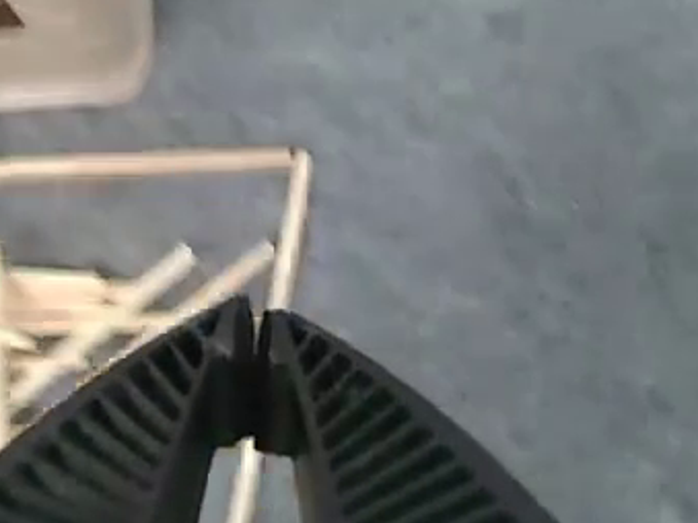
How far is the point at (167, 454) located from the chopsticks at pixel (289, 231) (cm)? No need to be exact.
22 centimetres.
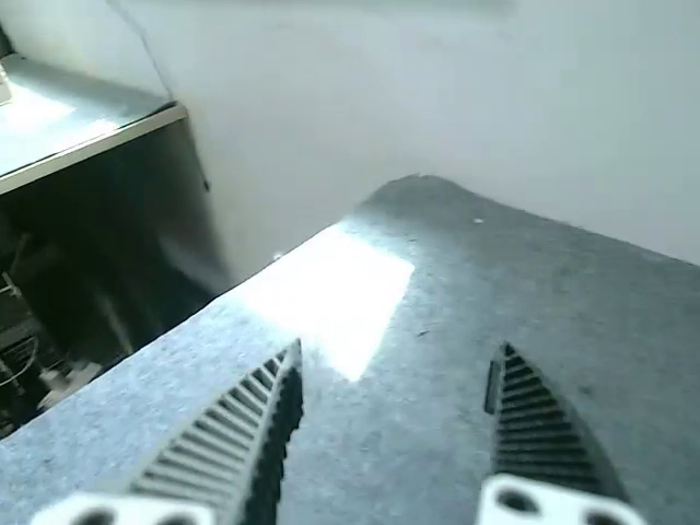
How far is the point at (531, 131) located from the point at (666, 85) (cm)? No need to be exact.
13 centimetres.
